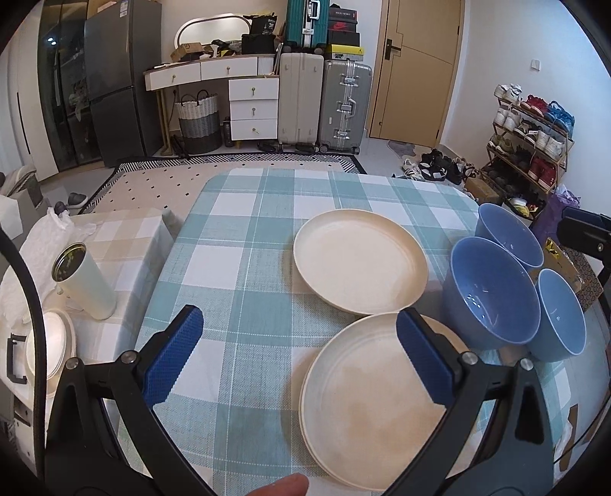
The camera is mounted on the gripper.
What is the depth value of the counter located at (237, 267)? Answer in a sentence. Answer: Its depth is about 0.371 metres.
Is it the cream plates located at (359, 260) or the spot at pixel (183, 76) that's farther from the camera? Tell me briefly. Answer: the spot at pixel (183, 76)
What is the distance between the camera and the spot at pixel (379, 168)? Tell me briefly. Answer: Approximately 2.001 metres.
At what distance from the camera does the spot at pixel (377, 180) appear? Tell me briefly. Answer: Looks like 0.627 metres.
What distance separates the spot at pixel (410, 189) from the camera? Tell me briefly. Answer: 0.613 metres.
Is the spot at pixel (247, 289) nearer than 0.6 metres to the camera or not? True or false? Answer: true
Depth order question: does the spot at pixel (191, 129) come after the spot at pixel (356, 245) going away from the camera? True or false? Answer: true
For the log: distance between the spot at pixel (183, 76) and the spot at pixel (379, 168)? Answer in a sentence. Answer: I get 1.940 metres.
